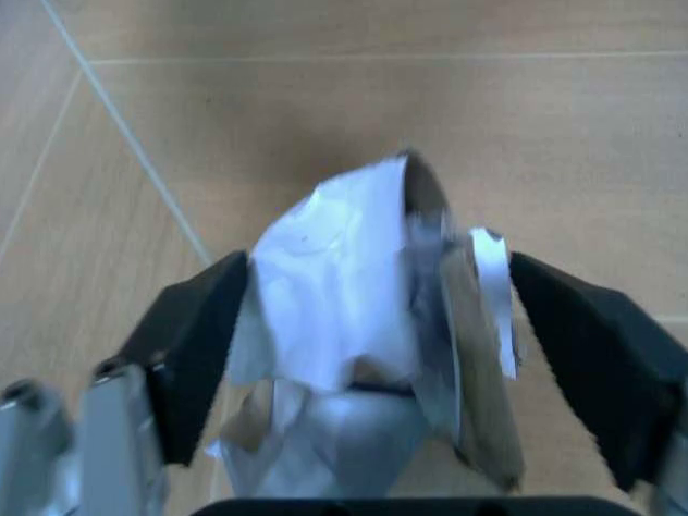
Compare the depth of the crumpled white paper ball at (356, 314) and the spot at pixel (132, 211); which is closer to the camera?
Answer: The crumpled white paper ball at (356, 314).
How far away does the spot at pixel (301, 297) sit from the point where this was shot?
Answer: Approx. 11.9 centimeters.
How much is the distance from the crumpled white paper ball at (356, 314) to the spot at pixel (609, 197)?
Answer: Approx. 19.2 centimeters.
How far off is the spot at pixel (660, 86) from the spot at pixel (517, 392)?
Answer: Approx. 20.1 centimeters.
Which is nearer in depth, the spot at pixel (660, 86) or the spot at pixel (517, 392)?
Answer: The spot at pixel (517, 392).
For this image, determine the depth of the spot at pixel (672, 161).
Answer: Approx. 22.0 centimeters.
